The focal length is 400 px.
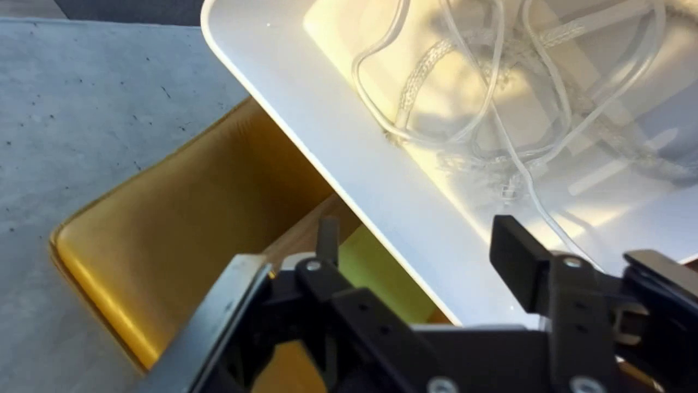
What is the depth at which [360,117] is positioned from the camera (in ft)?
1.298

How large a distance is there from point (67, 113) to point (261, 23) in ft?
0.964

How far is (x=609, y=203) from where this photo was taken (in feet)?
1.284

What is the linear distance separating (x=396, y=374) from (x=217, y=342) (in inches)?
1.61

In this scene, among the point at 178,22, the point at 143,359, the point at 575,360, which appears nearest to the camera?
the point at 575,360

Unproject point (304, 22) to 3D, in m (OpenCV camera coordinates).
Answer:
(-0.045, -0.176, 0.404)

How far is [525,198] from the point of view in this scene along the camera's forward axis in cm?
41.4

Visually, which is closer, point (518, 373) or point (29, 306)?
point (518, 373)

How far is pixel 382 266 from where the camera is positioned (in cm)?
37.1

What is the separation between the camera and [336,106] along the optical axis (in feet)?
1.210

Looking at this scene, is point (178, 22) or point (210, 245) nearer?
point (210, 245)

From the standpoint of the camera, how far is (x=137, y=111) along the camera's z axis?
560 mm

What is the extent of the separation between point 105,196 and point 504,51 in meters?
0.355

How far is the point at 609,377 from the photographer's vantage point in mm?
71

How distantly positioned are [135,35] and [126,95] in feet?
0.469

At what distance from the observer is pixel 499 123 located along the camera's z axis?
392 millimetres

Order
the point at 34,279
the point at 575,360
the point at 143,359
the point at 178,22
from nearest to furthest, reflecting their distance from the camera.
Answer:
the point at 575,360, the point at 143,359, the point at 34,279, the point at 178,22

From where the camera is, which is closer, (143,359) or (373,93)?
(143,359)

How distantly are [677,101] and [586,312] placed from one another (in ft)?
1.171

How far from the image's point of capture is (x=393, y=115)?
1.373ft

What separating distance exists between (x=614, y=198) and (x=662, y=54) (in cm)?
13.2

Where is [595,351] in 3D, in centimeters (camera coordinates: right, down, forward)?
(4.8, 3.0, 7.8)

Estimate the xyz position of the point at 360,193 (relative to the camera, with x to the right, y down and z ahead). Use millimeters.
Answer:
(9, -3, 313)
